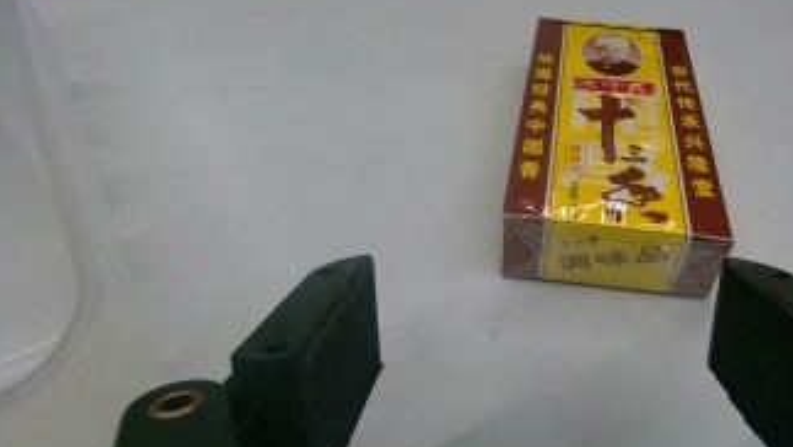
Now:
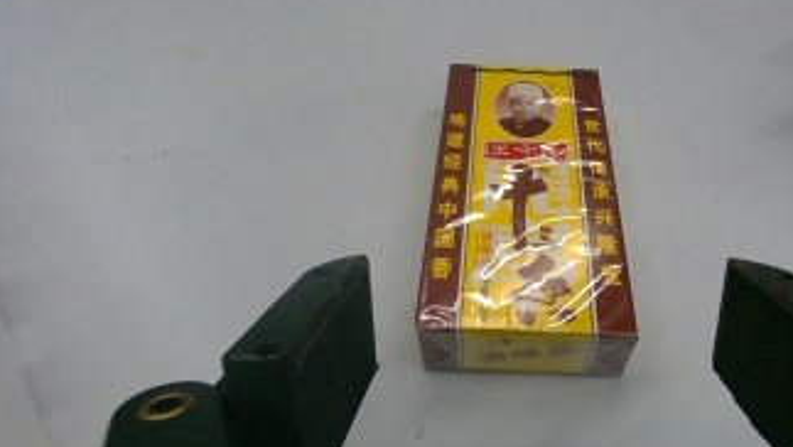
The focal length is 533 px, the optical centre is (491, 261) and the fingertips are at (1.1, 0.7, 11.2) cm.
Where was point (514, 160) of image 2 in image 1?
[602, 92]
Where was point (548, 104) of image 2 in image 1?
[635, 52]
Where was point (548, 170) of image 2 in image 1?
[636, 102]
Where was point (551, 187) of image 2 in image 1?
[639, 115]
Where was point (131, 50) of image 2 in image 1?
[234, 9]
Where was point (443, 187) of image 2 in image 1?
[531, 108]
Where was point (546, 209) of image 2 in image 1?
[634, 132]
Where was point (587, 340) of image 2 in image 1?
[679, 242]
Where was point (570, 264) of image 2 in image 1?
[661, 176]
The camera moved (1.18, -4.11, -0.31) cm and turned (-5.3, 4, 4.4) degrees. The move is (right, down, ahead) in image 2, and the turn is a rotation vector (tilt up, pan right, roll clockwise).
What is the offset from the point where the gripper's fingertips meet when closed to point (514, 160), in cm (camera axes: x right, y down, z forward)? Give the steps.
Same point in image 1: (602, 92)
Lens distortion: small
Corrected for the turn = (602, 92) rotated by (5.3, -4, -4.4) degrees = (551, 31)
Disparity in y = 31 - 160 = -129 px
Pixels from centre = 31 - 261 = -230 px
Depth = (focal length × move down - pixels from centre × move ahead) / disparity = (533 × (-4.11) - (-230) × (-0.31)) / (-129) = (-2190.63 - 71.3) / (-129) = -2261.93 / (-129) = 17.5 cm
Right of the camera = (x - centre x) × depth / focal length = (514 - 491) × 17.5 / 533 = 0.8 cm
Down from the camera = (y - centre y) × depth / focal length = (160 - 261) × 17.5 / 533 = -3.3 cm
From the fingertips = (right, down, depth) - fingertips = (0.8, -3.3, 17.5) - (1.1, 0.7, 11.2) = (-0.3, -4.0, 6.3) cm
Would closing now pinch that exact spot? no
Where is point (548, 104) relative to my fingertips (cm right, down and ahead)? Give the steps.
Same point in image 1: (635, 52)
Lens distortion: small
Corrected for the turn = (635, 52) rotated by (5.3, -4, -4.4) degrees = (582, -13)
Disparity in y = -13 - 104 = -117 px
Pixels from centre = -13 - 261 = -274 px
Depth = (focal length × move down - pixels from centre × move ahead) / disparity = (533 × (-4.11) - (-274) × (-0.31)) / (-117) = (-2190.63 - 84.94) / (-117) = -2275.57 / (-117) = 19.4 cm
Right of the camera = (x - centre x) × depth / focal length = (548 - 491) × 19.4 / 533 = 2.1 cm
Down from the camera = (y - centre y) × depth / focal length = (104 - 261) × 19.4 / 533 = -5.7 cm
From the fingertips = (right, down, depth) - fingertips = (2.1, -5.7, 19.4) - (1.1, 0.7, 11.2) = (1.0, -6.4, 8.2) cm
Would closing now pinch that exact spot? no
